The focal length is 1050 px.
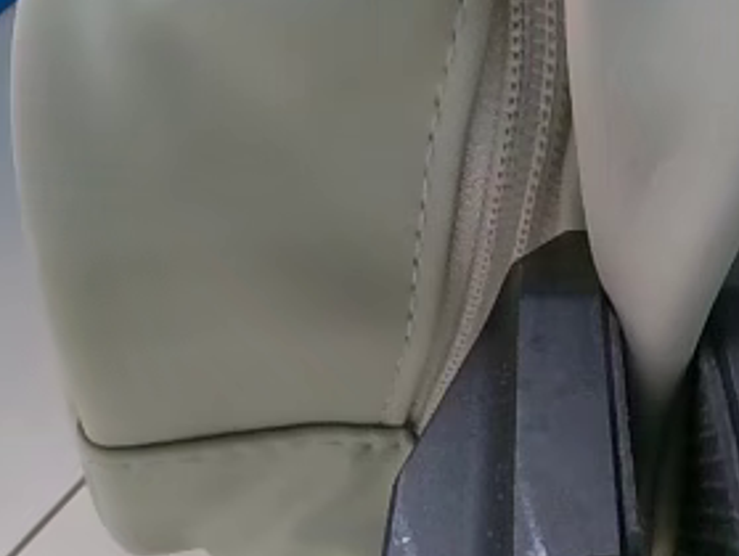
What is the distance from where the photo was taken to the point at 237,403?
126 millimetres

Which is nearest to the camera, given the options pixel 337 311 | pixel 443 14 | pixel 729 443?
pixel 729 443

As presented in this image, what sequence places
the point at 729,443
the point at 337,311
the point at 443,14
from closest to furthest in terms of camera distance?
the point at 729,443 → the point at 443,14 → the point at 337,311

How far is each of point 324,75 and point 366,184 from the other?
1.2cm

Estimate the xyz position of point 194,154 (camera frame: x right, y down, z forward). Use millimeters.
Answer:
(-17, -12, 107)

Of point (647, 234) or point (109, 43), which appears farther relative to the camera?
point (109, 43)

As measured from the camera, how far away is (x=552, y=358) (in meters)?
0.070

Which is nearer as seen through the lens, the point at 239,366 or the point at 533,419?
the point at 533,419

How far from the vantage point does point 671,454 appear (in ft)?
0.244

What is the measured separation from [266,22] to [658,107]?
0.130 feet

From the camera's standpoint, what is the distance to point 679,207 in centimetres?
7.2

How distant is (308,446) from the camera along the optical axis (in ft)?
0.423

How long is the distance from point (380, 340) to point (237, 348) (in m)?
0.017

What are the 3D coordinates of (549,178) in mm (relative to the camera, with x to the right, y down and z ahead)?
(16, -9, 94)

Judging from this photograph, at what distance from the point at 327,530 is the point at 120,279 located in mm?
47

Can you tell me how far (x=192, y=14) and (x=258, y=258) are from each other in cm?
2.7

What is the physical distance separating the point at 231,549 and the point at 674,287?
91 millimetres

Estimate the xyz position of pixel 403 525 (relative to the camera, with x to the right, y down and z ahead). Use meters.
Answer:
(0.002, 0.015, 0.064)

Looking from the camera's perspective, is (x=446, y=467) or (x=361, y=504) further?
(x=361, y=504)

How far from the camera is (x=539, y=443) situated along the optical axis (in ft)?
0.214

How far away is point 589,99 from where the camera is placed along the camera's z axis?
80 millimetres

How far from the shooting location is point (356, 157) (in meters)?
0.103

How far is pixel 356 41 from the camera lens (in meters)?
0.095
